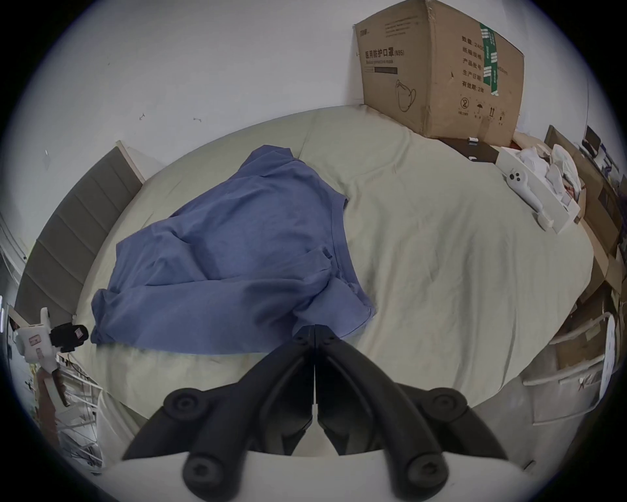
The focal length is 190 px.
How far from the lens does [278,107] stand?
2.570ft

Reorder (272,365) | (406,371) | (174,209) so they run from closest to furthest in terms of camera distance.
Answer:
(272,365)
(406,371)
(174,209)

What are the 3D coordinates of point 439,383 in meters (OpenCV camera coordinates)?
(0.125, 0.131, 0.126)

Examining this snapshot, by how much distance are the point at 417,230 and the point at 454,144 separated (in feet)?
1.442

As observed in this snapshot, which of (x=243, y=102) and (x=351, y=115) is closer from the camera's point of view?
(x=351, y=115)

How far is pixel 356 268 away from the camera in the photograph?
0.726 ft

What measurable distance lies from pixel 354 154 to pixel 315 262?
1.016 feet

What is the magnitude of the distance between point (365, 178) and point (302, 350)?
0.326 m

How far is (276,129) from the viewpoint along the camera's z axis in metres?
0.642

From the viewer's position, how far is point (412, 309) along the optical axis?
0.178 meters

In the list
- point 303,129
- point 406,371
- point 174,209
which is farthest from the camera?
point 303,129

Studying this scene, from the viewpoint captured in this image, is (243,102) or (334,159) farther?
(243,102)

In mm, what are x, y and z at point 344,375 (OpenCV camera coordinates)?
(12, 49, 62)

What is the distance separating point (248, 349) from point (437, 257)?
0.255 m

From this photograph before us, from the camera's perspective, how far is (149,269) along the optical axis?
0.283 metres

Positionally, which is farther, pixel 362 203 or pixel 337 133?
pixel 337 133

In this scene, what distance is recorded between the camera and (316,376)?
8.4 centimetres

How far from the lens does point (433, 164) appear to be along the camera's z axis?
336 millimetres

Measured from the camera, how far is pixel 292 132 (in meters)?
0.576

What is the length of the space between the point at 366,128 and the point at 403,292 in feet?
1.827

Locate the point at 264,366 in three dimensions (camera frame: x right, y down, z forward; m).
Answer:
(-0.020, 0.047, 0.065)

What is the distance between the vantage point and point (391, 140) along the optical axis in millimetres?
429

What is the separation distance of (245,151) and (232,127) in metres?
0.494
